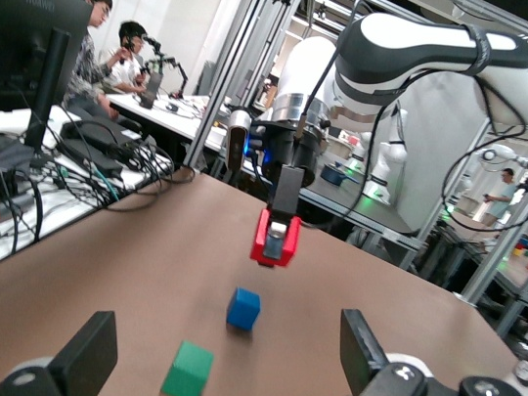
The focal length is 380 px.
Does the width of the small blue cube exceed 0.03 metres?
yes

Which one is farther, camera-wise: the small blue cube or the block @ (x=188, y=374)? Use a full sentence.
As for the small blue cube and the block @ (x=188, y=374), the farther away is the small blue cube.

